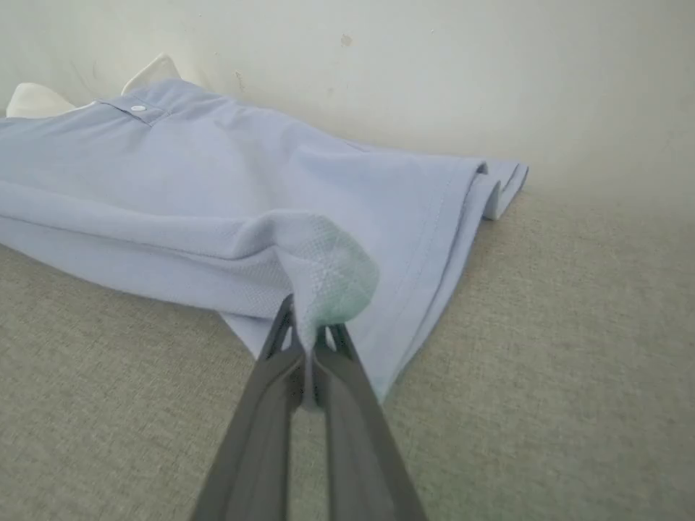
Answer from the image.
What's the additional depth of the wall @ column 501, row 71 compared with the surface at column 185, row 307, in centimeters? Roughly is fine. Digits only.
14
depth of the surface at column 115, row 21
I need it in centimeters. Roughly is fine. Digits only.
36
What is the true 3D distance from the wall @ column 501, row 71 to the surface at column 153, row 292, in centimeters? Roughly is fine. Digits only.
31
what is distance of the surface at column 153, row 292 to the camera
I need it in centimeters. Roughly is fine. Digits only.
16
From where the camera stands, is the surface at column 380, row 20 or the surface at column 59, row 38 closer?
surface at column 380, row 20
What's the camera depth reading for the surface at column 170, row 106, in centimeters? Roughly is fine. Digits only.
30
